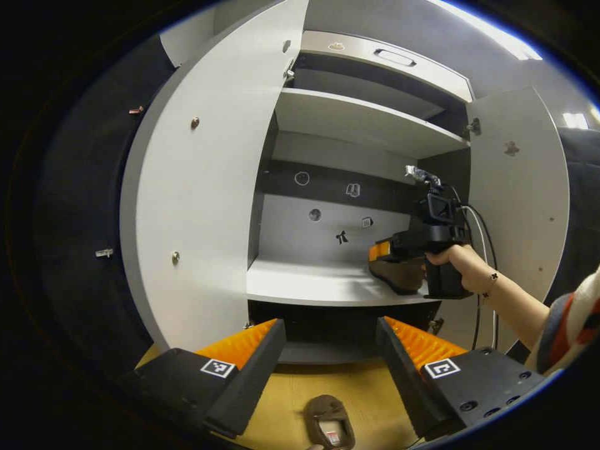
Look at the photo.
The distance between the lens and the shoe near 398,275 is 38.9 centimetres.
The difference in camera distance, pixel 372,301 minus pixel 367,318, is -19.9 centimetres.
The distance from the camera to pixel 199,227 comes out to 15.3 centimetres.
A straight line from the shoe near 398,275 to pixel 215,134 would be 43.5 centimetres long.
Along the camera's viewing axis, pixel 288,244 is 61.7 centimetres out.
